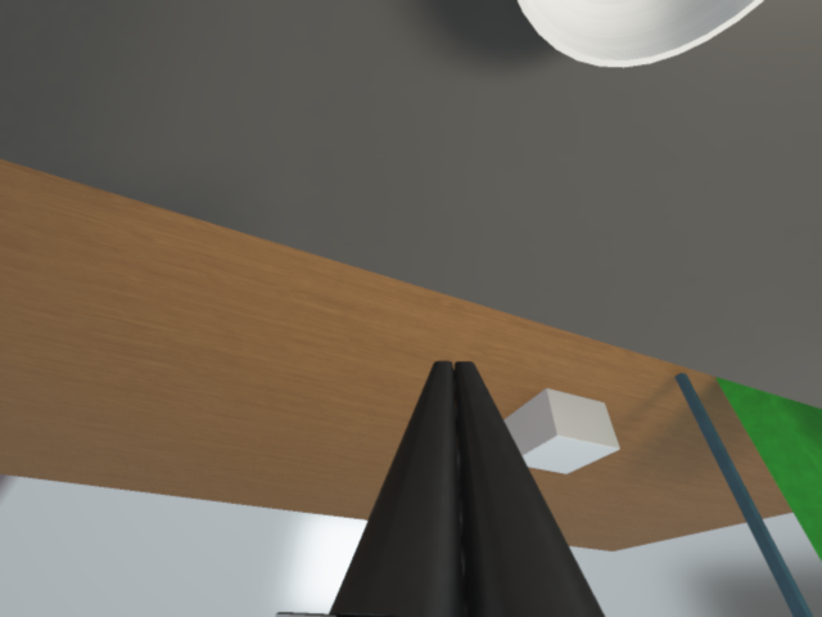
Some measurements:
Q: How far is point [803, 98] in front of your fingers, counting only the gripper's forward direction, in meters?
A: About 0.217 m.
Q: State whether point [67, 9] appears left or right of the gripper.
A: Left for point [67, 9].
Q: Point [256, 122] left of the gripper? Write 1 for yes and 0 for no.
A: 1
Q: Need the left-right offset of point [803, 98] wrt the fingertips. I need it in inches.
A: Roughly 9.8 in right for point [803, 98].
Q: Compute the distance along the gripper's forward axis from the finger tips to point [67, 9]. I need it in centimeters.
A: 21.5 cm from the fingertips.
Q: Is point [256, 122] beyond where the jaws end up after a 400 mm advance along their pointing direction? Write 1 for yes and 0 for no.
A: 0
